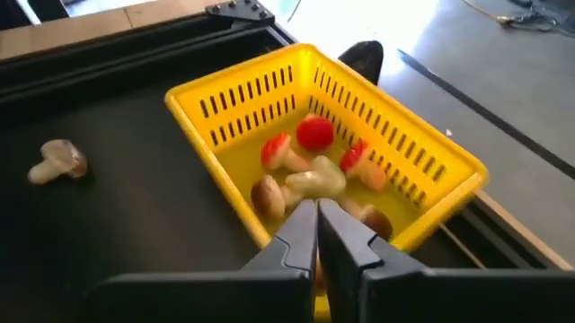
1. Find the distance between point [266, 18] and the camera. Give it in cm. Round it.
32 cm
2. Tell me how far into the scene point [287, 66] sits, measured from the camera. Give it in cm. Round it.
22 cm
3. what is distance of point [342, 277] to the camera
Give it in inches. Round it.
3 in
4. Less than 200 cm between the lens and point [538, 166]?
yes
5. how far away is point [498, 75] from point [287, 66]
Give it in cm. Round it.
200 cm
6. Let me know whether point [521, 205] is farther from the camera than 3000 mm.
no
